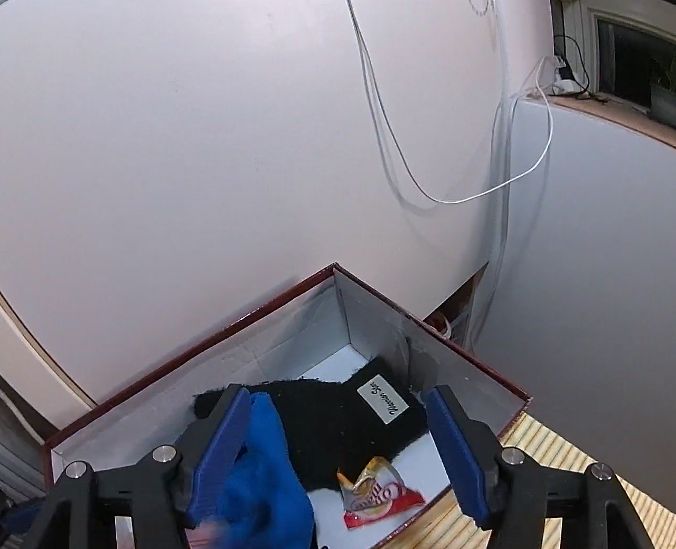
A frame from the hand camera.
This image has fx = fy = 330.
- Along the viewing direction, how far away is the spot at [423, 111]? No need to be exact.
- Approximately 31 cm.
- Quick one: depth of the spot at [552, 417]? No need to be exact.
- I'd say 59 cm.
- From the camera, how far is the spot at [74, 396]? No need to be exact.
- Close to 18 cm.
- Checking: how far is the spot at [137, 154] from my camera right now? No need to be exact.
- The spot at [137, 154] sits about 17 cm away.
